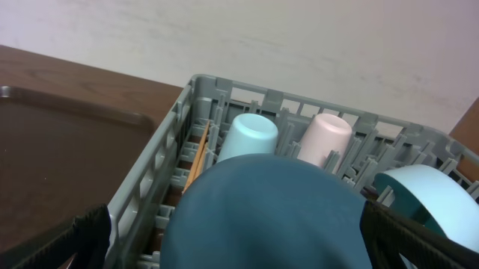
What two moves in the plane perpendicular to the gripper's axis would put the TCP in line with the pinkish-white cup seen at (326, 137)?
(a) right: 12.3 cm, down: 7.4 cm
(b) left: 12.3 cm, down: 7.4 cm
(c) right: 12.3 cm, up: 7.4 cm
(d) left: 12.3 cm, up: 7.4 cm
a
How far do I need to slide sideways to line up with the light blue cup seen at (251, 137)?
Right: 1.5 cm
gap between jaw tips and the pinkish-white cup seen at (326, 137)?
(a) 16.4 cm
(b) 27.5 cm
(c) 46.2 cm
b
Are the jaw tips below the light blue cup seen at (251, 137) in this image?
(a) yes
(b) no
a
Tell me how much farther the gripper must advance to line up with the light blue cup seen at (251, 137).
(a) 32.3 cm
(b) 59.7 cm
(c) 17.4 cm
c
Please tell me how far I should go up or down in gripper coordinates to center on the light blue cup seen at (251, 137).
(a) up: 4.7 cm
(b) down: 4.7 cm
b
